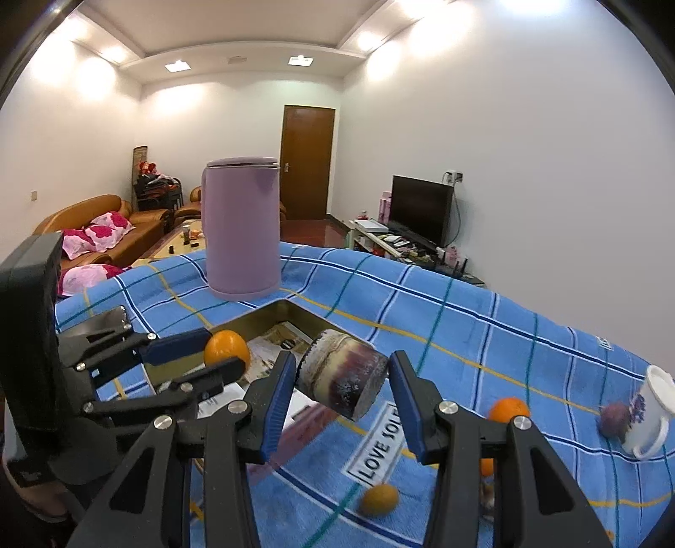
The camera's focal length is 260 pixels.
> Camera distance of the tin seen at (298,314)?
a: 0.838 m
b: 0.322 m
c: 0.519 m
d: 1.353 m
b
> Need depth of the orange seen at (226,349) from the camera.
a: 0.081 m
b: 0.162 m
c: 0.040 m
b
> Report the depth value at the small yellow fruit seen at (380,500).
a: 0.253 m
b: 0.074 m
c: 0.136 m
c
> Along the optical axis, what's the offset from the spot at pixel (258,442) to the spot at pixel (438,100)?
a: 0.736 m
b: 1.507 m
b
> Give me the range from the camera to the spot at pixel (371,414).
a: 0.232 m
b: 0.124 m
a
> Which one's nearer, the spot at pixel (196,476) or the spot at pixel (347,228)?
a: the spot at pixel (347,228)
b: the spot at pixel (196,476)
b
> The spot at pixel (209,95) or the spot at pixel (316,398), farther from camera?
a: the spot at pixel (316,398)
b: the spot at pixel (209,95)
b
